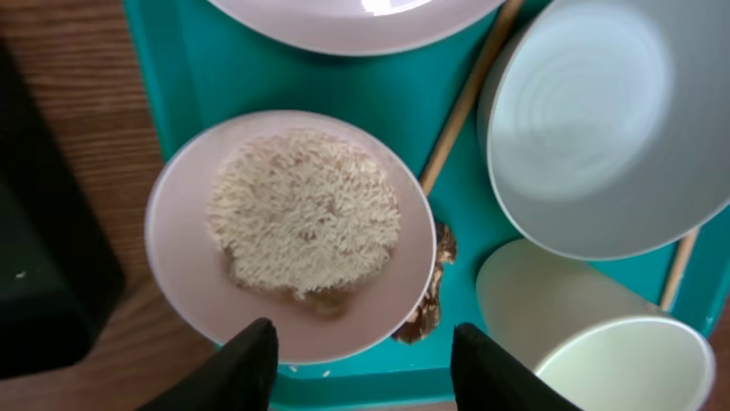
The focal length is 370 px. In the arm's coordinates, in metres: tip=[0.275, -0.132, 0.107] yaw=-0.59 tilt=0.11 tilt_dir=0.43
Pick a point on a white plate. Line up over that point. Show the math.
White plate: pixel (346, 27)
Going straight down, the gripper lands at: (353, 207)
Error right in the picture: about -0.003 m
Error up in the picture: about 0.080 m
Picture right, in the arm's axes = (cos(yaw), sin(yaw)) = (cos(-0.59), sin(-0.59)) = (0.831, -0.556)
Picture up, in the arm's axes = (-sin(yaw), cos(yaw)) = (0.556, 0.831)
Move = error right * picture right + error up * picture up = -0.003 * (0.831, -0.556) + 0.080 * (0.556, 0.831) = (0.042, 0.068) m
Target = tip + move = (0.275, -0.132) + (0.042, 0.068) = (0.317, -0.064) m
Distance to move = sqrt(0.042^2 + 0.068^2) = 0.080 m
Lined up to begin with (within 0.02 m)? 0.080 >= 0.02, so no
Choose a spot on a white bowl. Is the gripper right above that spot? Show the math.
White bowl: pixel (605, 106)
Going straight down, the gripper lands at: (353, 207)
Error right in the picture: about 0.123 m
Error up in the picture: about 0.048 m
Picture right, in the arm's axes = (cos(yaw), sin(yaw)) = (cos(-0.59), sin(-0.59)) = (0.831, -0.556)
Picture up, in the arm's axes = (-sin(yaw), cos(yaw)) = (0.556, 0.831)
Move = error right * picture right + error up * picture up = 0.123 * (0.831, -0.556) + 0.048 * (0.556, 0.831) = (0.129, -0.029) m
Target = tip + move = (0.275, -0.132) + (0.129, -0.029) = (0.404, -0.161) m
Distance to move = sqrt(0.129^2 + (-0.029)^2) = 0.132 m
Lined up (within 0.02 m)? 0.132 >= 0.02, so no
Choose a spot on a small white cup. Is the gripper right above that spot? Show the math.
Small white cup: pixel (617, 355)
Going straight down, the gripper lands at: (353, 207)
Error right in the picture: about 0.097 m
Error up in the picture: about -0.035 m
Picture right, in the arm's axes = (cos(yaw), sin(yaw)) = (cos(-0.59), sin(-0.59)) = (0.831, -0.556)
Picture up, in the arm's axes = (-sin(yaw), cos(yaw)) = (0.556, 0.831)
Move = error right * picture right + error up * picture up = 0.097 * (0.831, -0.556) + (-0.035) * (0.556, 0.831) = (0.061, -0.083) m
Target = tip + move = (0.275, -0.132) + (0.061, -0.083) = (0.336, -0.215) m
Distance to move = sqrt(0.061^2 + (-0.083)^2) = 0.103 m
Lined up (within 0.02 m)? 0.103 >= 0.02, so no
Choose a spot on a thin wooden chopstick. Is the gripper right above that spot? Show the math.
Thin wooden chopstick: pixel (445, 140)
Going straight down, the gripper lands at: (353, 207)
Error right in the picture: about 0.046 m
Error up in the picture: about 0.031 m
Picture right, in the arm's axes = (cos(yaw), sin(yaw)) = (cos(-0.59), sin(-0.59)) = (0.831, -0.556)
Picture up, in the arm's axes = (-sin(yaw), cos(yaw)) = (0.556, 0.831)
Move = error right * picture right + error up * picture up = 0.046 * (0.831, -0.556) + 0.031 * (0.556, 0.831) = (0.055, 0.000) m
Target = tip + move = (0.275, -0.132) + (0.055, 0.000) = (0.330, -0.132) m
Distance to move = sqrt(0.055^2 + 0.000^2) = 0.055 m
Lined up (within 0.02 m)? 0.055 >= 0.02, so no
